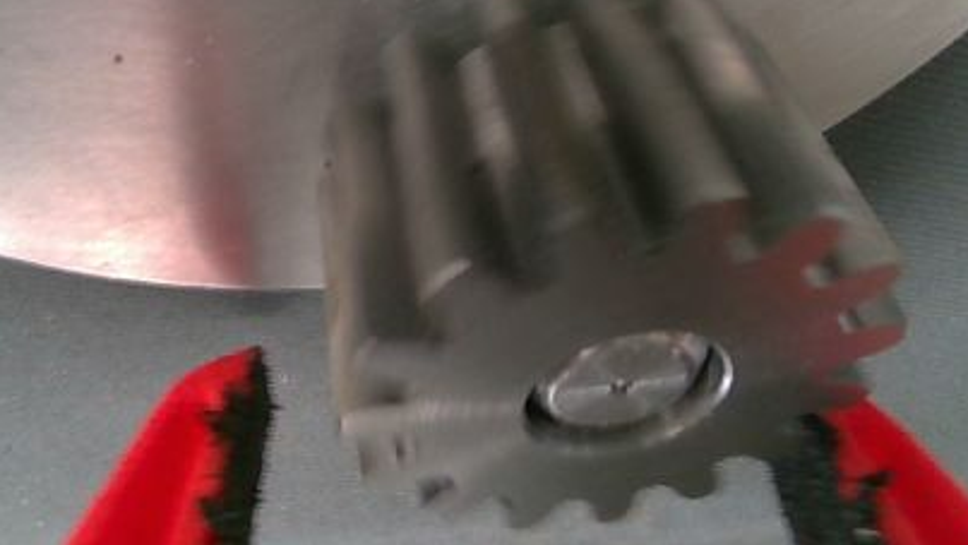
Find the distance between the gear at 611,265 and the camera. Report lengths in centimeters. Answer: Roughly 6 centimeters
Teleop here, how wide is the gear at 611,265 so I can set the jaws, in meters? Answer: Roughly 0.04 meters
